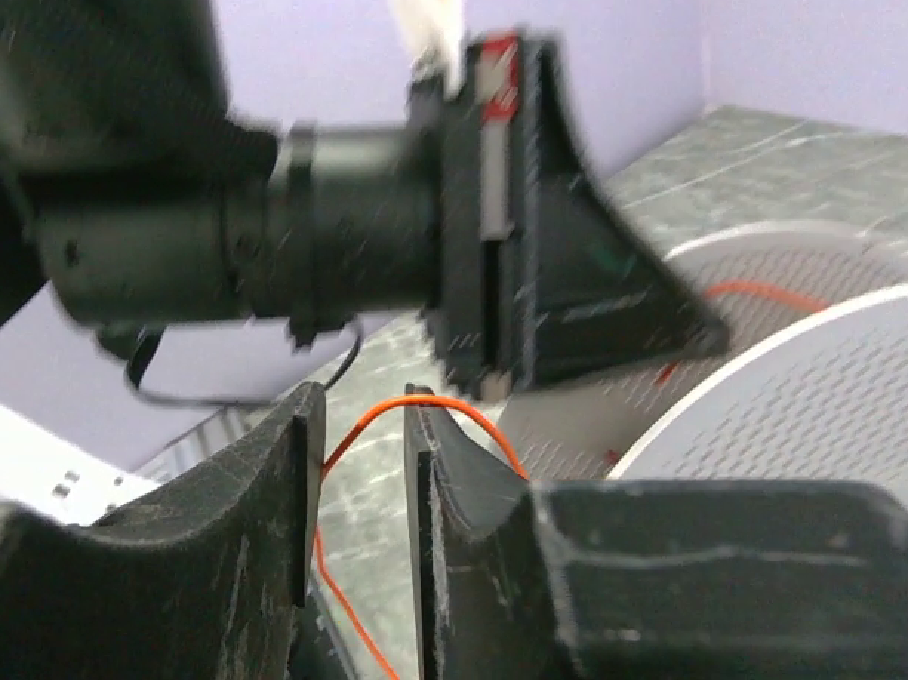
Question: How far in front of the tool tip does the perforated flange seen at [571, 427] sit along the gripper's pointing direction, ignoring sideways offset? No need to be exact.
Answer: roughly 4 centimetres

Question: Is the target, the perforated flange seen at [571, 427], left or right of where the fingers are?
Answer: right

